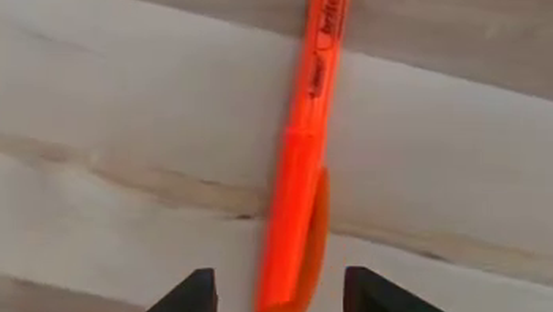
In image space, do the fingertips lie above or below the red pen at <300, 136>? below
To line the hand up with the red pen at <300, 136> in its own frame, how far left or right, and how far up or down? right 0.007 metres, up 0.022 metres
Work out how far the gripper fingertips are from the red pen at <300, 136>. 0.050 metres
